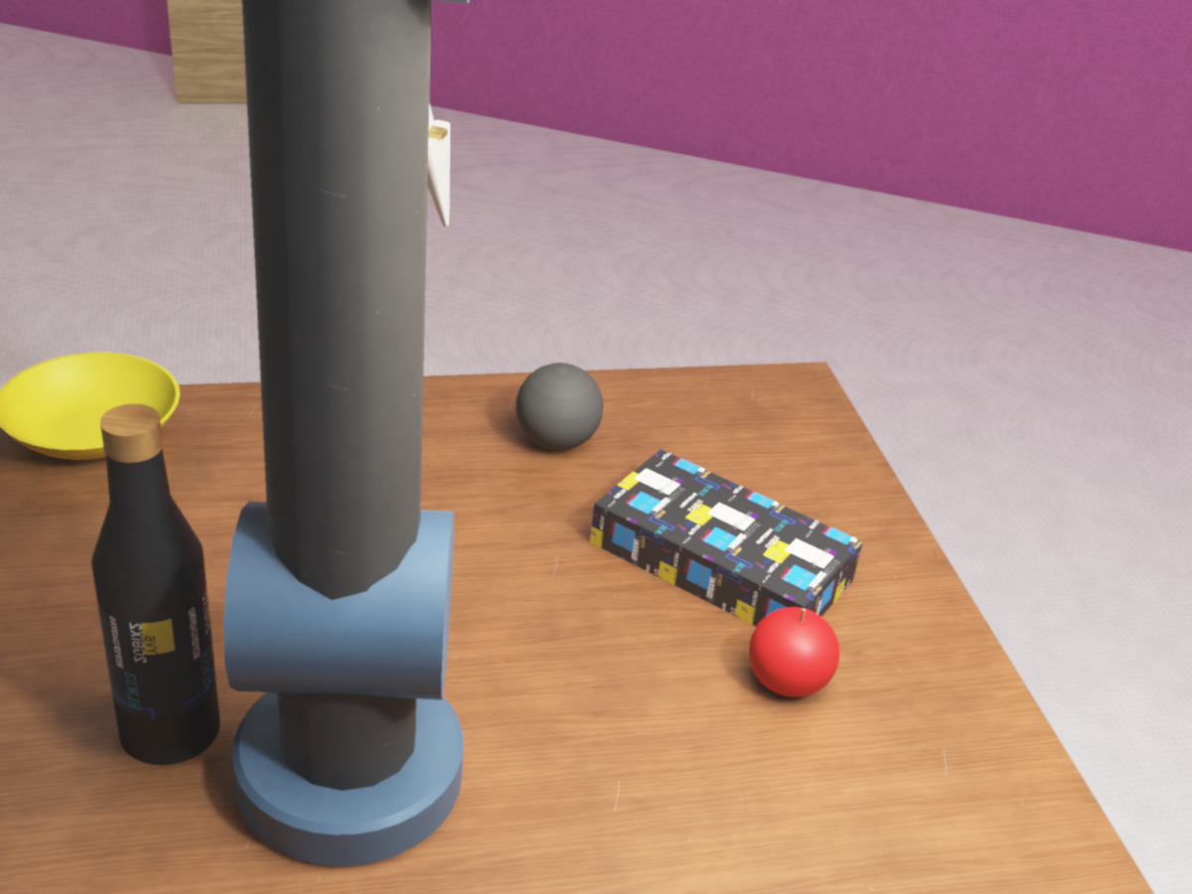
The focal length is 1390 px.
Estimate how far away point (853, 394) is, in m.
2.590
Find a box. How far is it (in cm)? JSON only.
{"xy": [723, 540], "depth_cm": 99.8}
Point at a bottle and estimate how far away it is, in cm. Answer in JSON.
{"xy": [152, 600], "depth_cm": 76.4}
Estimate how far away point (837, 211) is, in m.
3.242
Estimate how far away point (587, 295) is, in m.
2.812
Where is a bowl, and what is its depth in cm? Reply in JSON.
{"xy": [77, 399], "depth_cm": 112.8}
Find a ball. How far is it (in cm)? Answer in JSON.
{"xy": [559, 406], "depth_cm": 109.1}
